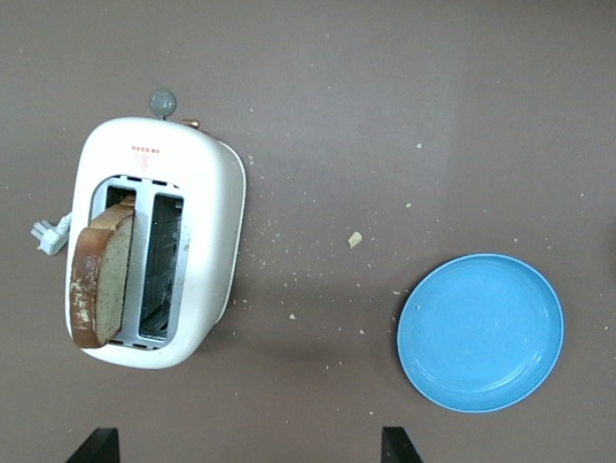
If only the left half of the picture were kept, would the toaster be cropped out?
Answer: no
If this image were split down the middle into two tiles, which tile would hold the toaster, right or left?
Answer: left
